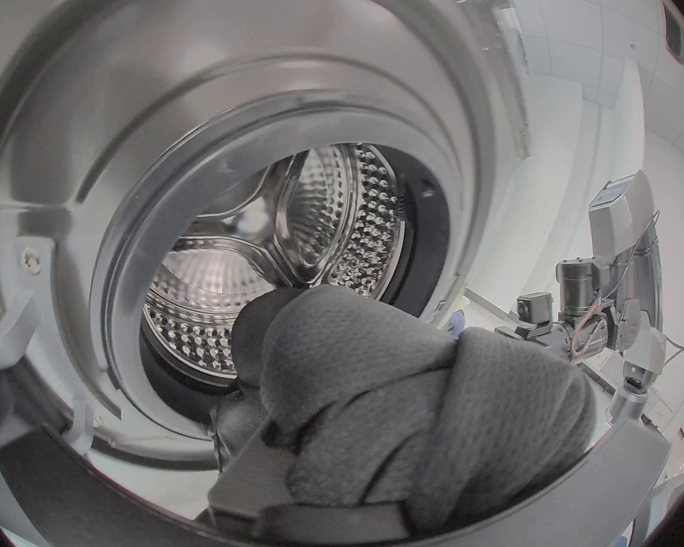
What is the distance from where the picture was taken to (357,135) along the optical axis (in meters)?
0.08

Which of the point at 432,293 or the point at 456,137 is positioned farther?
the point at 432,293

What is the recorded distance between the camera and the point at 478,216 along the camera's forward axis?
23.0 centimetres

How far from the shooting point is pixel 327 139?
0.08 meters

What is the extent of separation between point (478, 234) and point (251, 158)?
0.29 meters

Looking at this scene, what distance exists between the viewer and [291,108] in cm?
6.3

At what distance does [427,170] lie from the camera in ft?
0.43

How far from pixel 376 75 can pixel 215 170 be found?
0.284 feet

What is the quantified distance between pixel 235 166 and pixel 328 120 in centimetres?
4.1

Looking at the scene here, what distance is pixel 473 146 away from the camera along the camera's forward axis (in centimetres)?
15.2

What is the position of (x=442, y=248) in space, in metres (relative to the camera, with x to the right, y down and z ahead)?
(0.109, -0.026, 0.218)

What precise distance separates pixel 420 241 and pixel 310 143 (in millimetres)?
198

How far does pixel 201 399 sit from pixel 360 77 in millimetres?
269

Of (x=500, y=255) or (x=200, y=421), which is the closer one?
(x=200, y=421)

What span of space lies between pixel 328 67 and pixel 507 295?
102.99 inches

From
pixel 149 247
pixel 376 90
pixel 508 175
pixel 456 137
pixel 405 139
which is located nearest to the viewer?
pixel 149 247

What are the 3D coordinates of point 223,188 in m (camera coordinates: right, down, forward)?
(-0.041, -0.029, 0.063)

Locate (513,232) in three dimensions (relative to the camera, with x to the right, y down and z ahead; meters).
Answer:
(1.795, -0.394, 1.833)

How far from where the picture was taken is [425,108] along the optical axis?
10.4 centimetres

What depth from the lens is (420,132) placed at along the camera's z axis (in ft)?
0.35

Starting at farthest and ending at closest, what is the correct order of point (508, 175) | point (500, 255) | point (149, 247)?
point (500, 255) > point (508, 175) > point (149, 247)

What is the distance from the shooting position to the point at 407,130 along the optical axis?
3.90 inches

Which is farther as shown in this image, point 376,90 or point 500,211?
point 500,211
